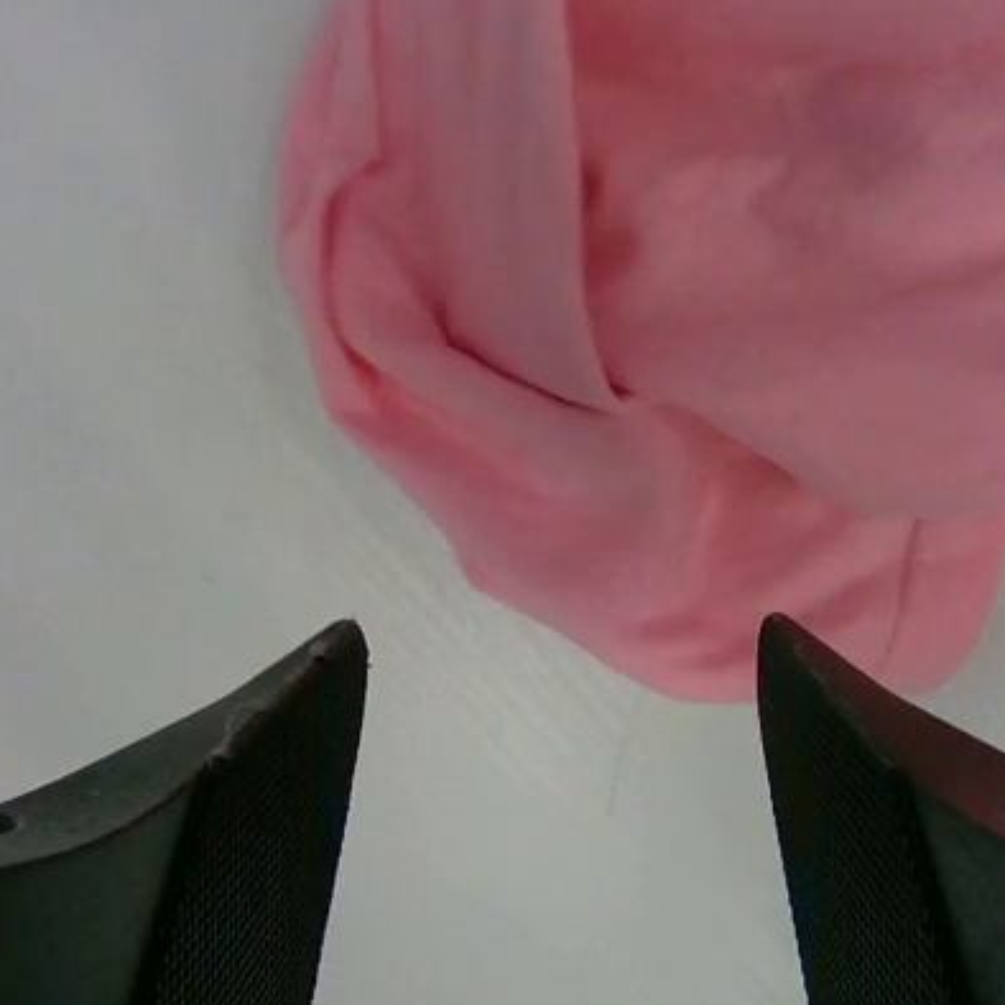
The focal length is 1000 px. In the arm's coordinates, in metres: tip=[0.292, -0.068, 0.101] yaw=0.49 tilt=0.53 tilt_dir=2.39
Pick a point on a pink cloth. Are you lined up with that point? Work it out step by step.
Pink cloth: at (756, 248)
Going straight down, the gripper lands at: (619, 479)
Gap right in the image ≈ 0.027 m
Gap up in the image ≈ 0.048 m
Image right, in the arm's axes = (cos(yaw), sin(yaw)) = (cos(0.49), sin(0.49)) = (0.882, 0.471)
Image up, in the arm's axes = (-sin(yaw), cos(yaw)) = (-0.471, 0.882)
Move = gap right * image right + gap up * image up = 0.027 * (0.882, 0.471) + 0.048 * (-0.471, 0.882) = (0.001, 0.055) m
New position = tip + move = (0.292, -0.068) + (0.001, 0.055) = (0.293, -0.013) m
Distance to move = sqrt(0.001^2 + 0.055^2) = 0.055 m
Lined up (within 0.02 m)? 0.055 >= 0.02, so no
